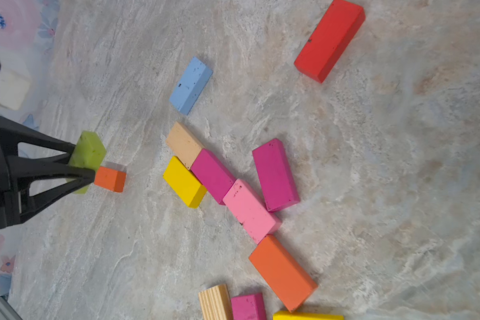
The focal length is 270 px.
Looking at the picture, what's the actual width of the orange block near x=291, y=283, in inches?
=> I'd put it at 1.3 in.
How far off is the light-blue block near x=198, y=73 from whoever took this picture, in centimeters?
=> Roughly 32.6 cm from the viewpoint.
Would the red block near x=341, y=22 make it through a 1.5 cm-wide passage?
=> No.
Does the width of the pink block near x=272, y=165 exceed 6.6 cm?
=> No.
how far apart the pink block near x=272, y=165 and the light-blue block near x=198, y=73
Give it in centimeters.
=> That's roughly 15.6 cm.
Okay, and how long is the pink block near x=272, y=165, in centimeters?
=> That's around 6.3 cm.
